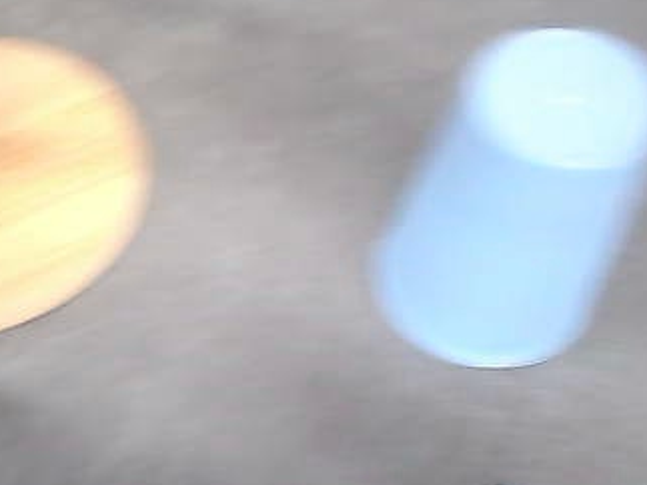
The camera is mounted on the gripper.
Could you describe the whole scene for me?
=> A blurry view shows a mottled grey surface with two objects on it. On the right is a light blue, cylinder-shaped object with a paler round end, and on the left is part of a rounded yellow-orange object with streaks that look like wood grain. No gripper fingers are visible.
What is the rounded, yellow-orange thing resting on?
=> A grey surface
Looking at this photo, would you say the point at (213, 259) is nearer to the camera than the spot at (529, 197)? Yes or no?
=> no
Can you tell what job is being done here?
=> No clear task is visible, though the blur suggests the camera may be moving over the objects.
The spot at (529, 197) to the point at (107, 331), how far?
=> 169 mm
